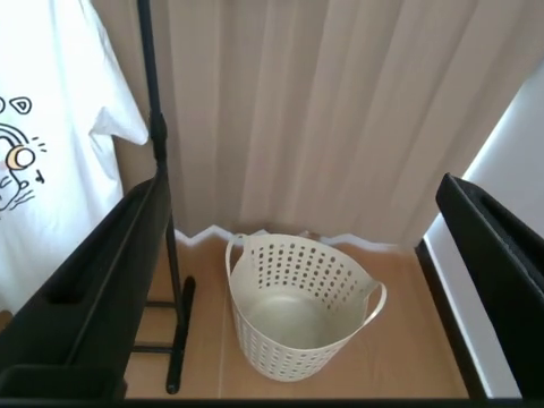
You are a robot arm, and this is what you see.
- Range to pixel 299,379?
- About 104.5 centimetres.
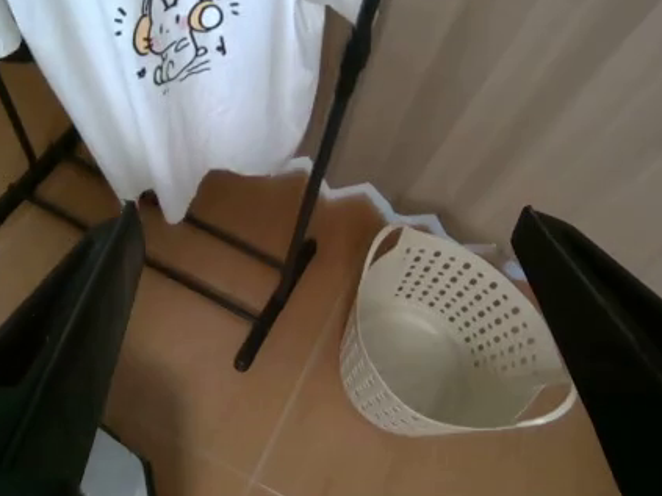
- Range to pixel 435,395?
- About 113.7 centimetres.
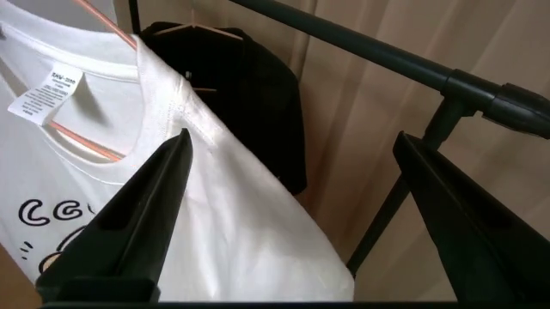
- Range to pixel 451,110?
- About 26.0 centimetres.
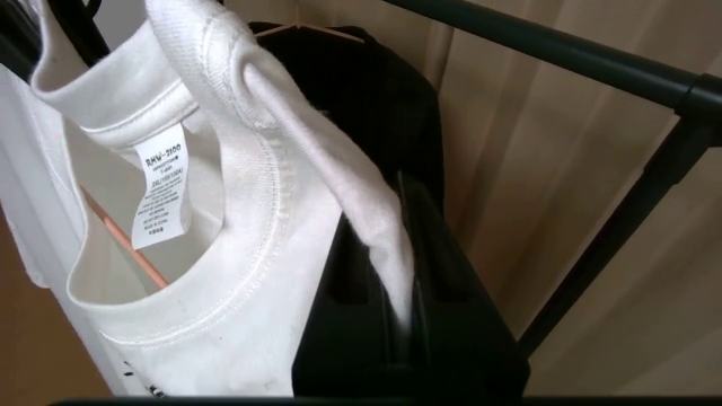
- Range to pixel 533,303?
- About 90.1 centimetres.
